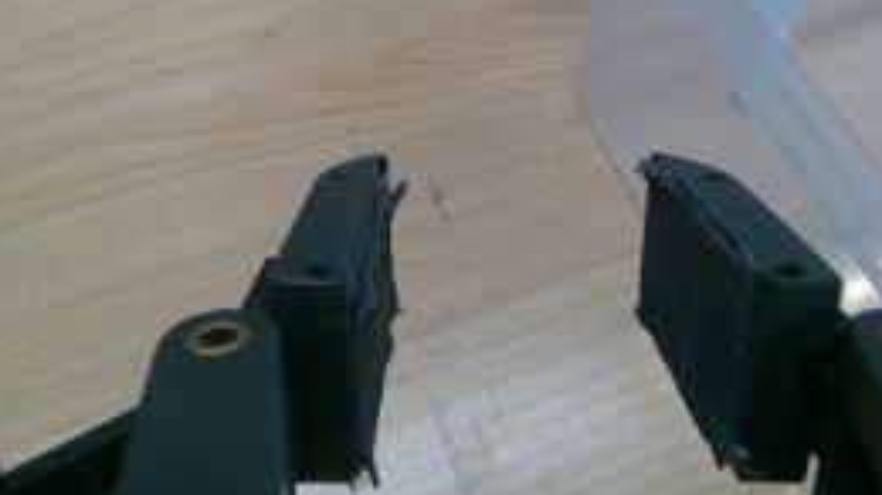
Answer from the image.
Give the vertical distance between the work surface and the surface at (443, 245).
Measured up from the work surface, the surface at (443, 245) is at 0.00 metres.
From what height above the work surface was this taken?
The lens's height over the work surface is 0.21 metres.
